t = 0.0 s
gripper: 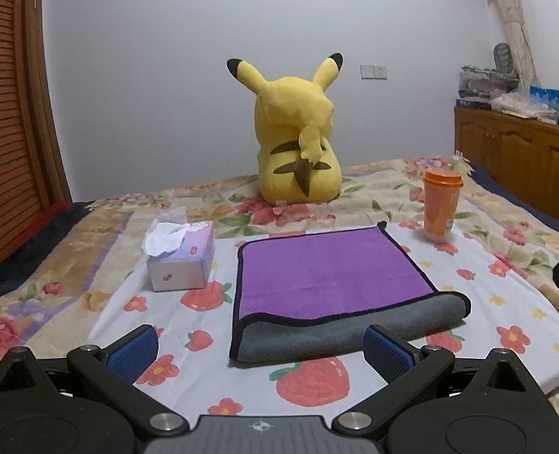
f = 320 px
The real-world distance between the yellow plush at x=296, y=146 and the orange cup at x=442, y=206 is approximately 421 millimeters.
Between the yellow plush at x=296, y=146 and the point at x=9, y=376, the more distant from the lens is the yellow plush at x=296, y=146.
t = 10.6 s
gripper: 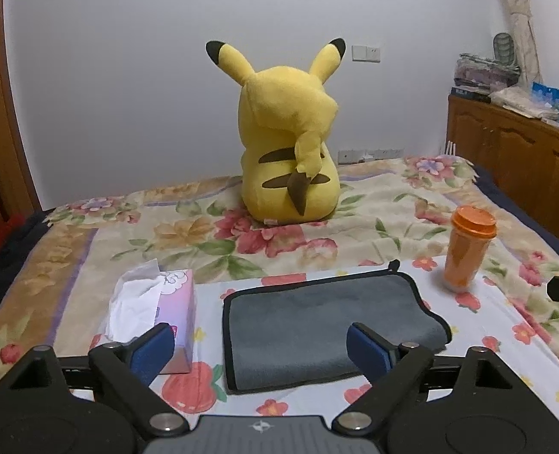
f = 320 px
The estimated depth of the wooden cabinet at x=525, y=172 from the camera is 1203 millimeters.
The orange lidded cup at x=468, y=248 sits 439 millimeters from the camera.
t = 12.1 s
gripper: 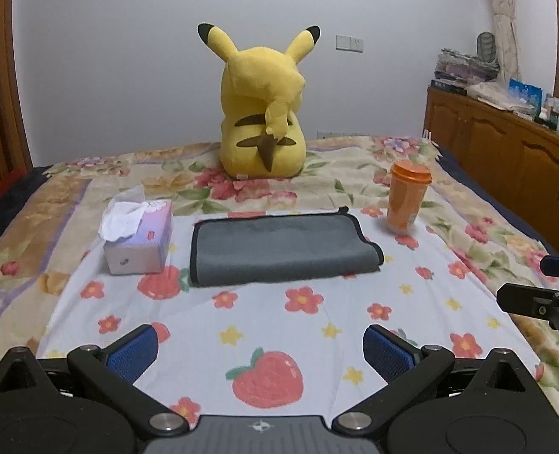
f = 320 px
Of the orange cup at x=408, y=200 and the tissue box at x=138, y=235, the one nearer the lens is the tissue box.
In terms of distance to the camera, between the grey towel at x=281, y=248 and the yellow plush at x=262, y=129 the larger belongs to the yellow plush.
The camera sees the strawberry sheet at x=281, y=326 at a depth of 389 millimeters.
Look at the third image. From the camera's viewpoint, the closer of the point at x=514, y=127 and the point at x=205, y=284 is the point at x=205, y=284.
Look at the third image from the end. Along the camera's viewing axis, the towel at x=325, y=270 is 504 millimeters out.
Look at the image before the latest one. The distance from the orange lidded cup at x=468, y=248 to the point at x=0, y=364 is 765 millimeters.
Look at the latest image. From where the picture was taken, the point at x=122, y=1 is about 1238 millimeters away.
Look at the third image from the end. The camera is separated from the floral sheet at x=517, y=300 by 376 millimeters.
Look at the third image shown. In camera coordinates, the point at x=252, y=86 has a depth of 722 millimeters.
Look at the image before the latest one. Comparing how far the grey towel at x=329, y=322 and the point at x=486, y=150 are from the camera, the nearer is the grey towel at x=329, y=322.
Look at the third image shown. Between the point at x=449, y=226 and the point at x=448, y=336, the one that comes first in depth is the point at x=448, y=336.
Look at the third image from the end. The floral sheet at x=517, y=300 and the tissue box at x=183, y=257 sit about 521 millimeters from each other.
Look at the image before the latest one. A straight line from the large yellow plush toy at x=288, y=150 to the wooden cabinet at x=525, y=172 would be 1303 millimeters long.
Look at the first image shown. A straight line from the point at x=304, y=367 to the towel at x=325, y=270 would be 204 millimeters long.
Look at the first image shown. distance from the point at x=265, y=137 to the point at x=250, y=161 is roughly 976 millimeters
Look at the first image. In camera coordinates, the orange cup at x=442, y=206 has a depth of 545 millimeters.
